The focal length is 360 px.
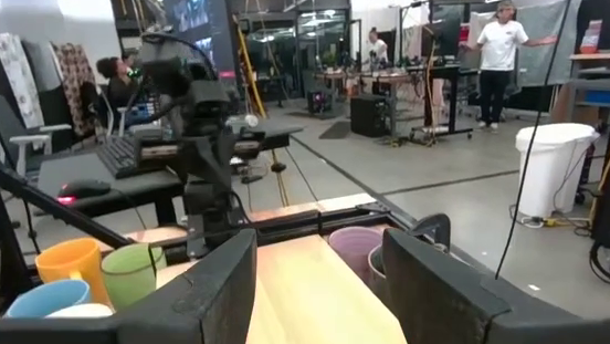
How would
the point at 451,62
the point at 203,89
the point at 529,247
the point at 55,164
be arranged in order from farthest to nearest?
the point at 451,62 → the point at 529,247 → the point at 55,164 → the point at 203,89

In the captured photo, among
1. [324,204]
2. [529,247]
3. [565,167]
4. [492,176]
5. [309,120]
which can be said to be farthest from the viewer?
[309,120]

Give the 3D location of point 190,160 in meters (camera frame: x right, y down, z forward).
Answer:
(-0.152, -0.015, 0.472)

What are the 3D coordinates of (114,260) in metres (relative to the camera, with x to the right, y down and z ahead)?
(-0.281, 0.130, 0.513)

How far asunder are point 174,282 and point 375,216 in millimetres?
752

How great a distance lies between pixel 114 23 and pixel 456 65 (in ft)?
14.958

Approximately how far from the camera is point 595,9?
4027 mm

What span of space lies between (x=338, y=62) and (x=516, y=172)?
3097 millimetres

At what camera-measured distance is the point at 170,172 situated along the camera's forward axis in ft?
3.469

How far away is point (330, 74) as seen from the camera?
5483 millimetres

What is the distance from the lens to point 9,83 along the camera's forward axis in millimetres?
3334

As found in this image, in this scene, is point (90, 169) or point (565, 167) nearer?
point (90, 169)

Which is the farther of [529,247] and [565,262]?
[529,247]

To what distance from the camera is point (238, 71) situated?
107.1 cm

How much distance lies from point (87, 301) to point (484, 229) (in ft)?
8.381

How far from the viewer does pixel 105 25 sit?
15.813 ft

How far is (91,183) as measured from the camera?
895 millimetres

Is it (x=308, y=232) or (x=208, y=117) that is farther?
(x=308, y=232)

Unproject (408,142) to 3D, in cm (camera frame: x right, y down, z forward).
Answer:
(134.1, -38.7, 476.0)

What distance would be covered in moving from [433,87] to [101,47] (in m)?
4.515

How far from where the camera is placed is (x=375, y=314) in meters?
0.312

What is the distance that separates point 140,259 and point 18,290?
271mm

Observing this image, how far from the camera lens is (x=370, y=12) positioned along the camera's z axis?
214.29 inches
